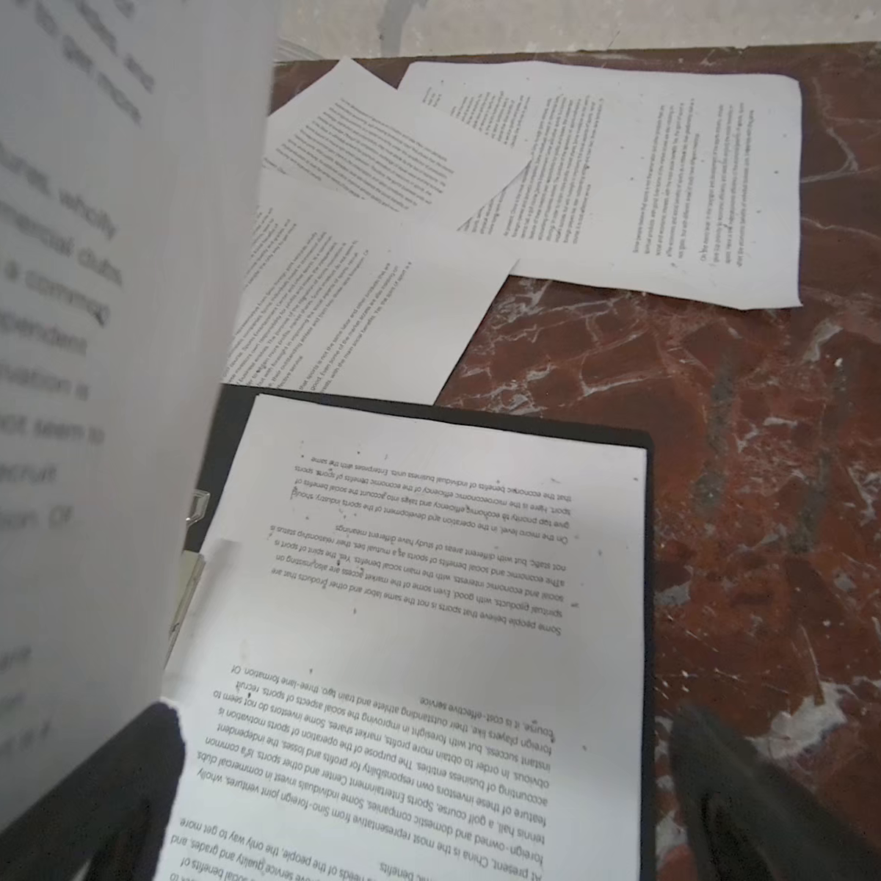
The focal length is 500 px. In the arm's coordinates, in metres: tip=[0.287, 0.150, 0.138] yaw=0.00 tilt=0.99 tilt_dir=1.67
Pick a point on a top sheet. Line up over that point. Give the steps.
Top sheet: at (357, 139)
Spot straight below the gripper: (463, 737)
Error right in the picture ≈ -0.062 m
Error up in the picture ≈ 0.386 m
Picture right, in the arm's axes = (cos(yaw), sin(yaw)) = (cos(0.00), sin(0.00)) = (1.000, 0.000)
Picture up, in the arm's axes = (-sin(yaw), cos(yaw)) = (0.000, 1.000)
Move = error right * picture right + error up * picture up = -0.062 * (1.000, 0.000) + 0.386 * (0.000, 1.000) = (-0.062, 0.386) m
New position = tip + move = (0.287, 0.150) + (-0.062, 0.386) = (0.225, 0.536) m
Length of the move = sqrt((-0.062)^2 + 0.386^2) = 0.391 m
Already lined up (within 0.02 m)? 0.391 >= 0.02, so no
